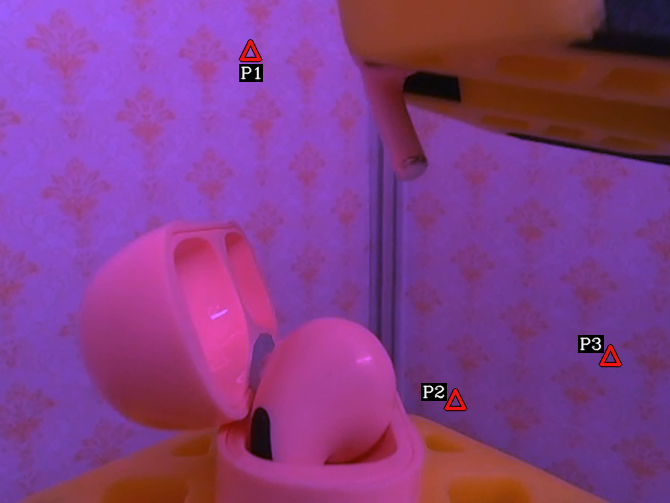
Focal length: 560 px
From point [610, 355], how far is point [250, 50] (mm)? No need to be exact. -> 517
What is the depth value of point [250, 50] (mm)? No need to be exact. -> 595
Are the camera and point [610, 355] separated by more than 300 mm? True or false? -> True.
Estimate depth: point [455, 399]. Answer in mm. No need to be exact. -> 784
